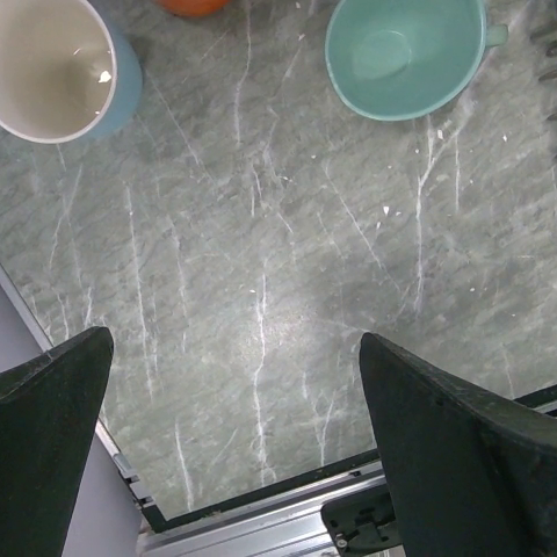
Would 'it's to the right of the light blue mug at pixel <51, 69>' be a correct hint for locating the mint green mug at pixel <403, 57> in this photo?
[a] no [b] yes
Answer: b
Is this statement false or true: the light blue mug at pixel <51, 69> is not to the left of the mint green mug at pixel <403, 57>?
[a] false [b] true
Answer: a
